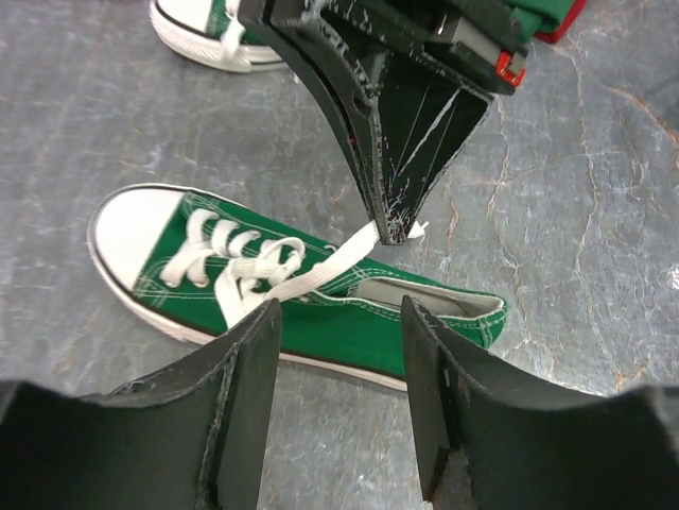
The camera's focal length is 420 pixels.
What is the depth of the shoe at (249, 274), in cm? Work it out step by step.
Actual size ≈ 24.9 cm
Endpoints: (88, 238), (500, 331)
Size in the image = sqrt((500 - 88)^2 + (331 - 238)^2) = 422 px
Distance = focal length * actual size / size in the image = 420 * 24.9 / 422 = 24.8 cm
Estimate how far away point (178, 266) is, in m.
0.233
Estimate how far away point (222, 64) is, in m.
0.348
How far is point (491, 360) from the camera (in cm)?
9.3
